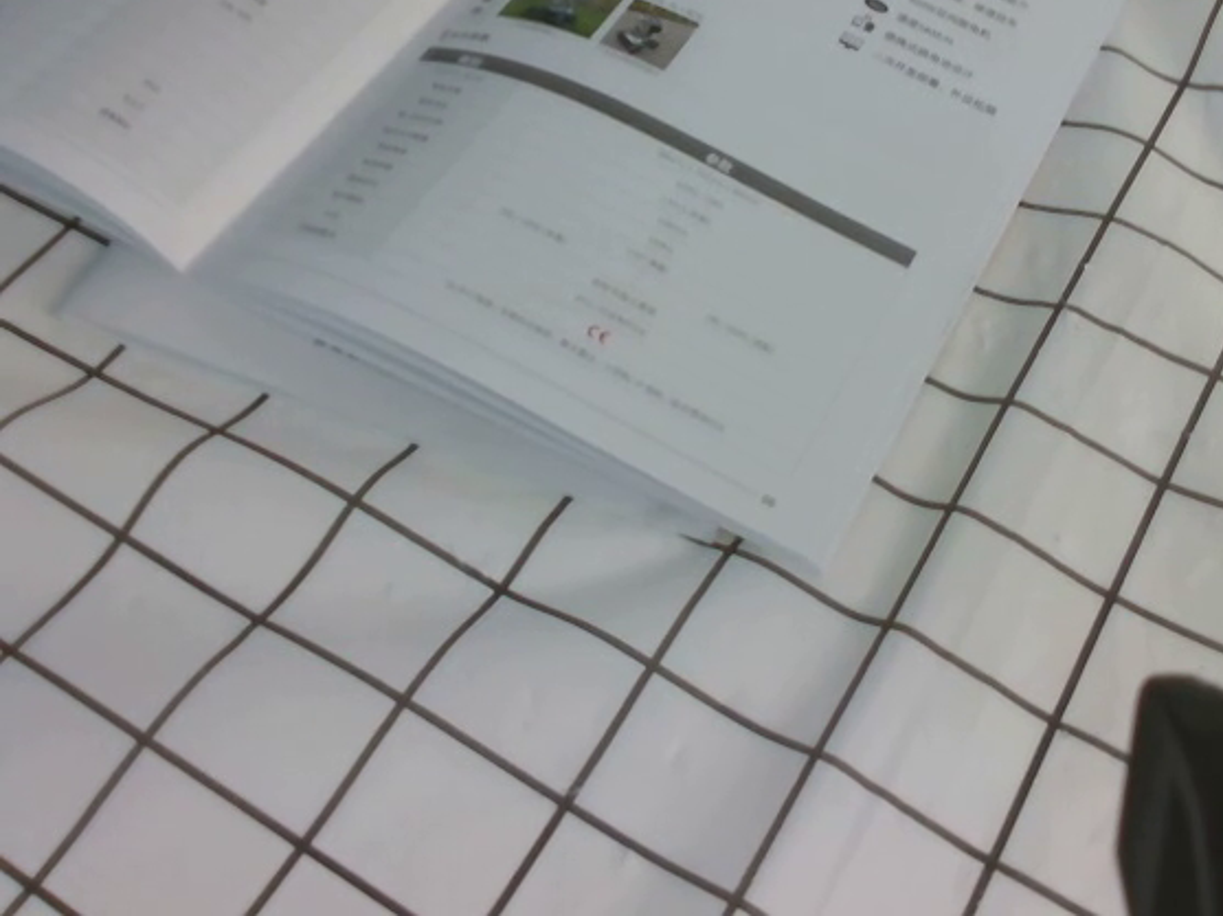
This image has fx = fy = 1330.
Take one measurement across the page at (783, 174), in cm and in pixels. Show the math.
True size ≈ 20.2 cm
Endpoints: (457, 1), (975, 276)
Size in pixels = √((975 - 457)² + (276 - 1)²) = 586 px
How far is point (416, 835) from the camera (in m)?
0.317
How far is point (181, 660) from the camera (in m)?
0.339
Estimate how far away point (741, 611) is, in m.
0.347
